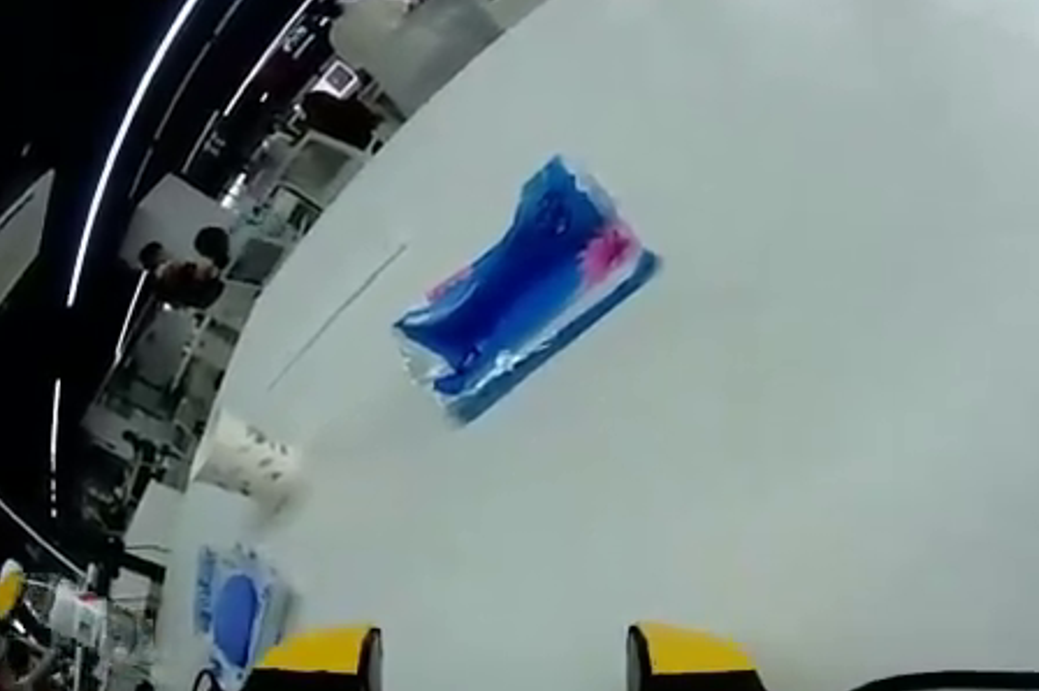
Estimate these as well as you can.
> If the blue tissue pack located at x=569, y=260 were pushed straight toward the paper cup, which way would it move from the camera's view, right or left?
Left.
> Moving straight at a fixed speed, which of the paper cup or the blue tissue pack would take the camera fewer seconds to touch?
The blue tissue pack.
> Looking from the camera, should the label 'the blue tissue pack is on the left of the paper cup' be rejected?
Yes.
> Under the convention that brightness falls off with distance from the lens in a depth image, which object shows up more brightly, the blue tissue pack or the paper cup?
The blue tissue pack.
> If you rotated this photo by 180 degrees, would the paper cup be the higher of the two, compared with the blue tissue pack?
Yes.
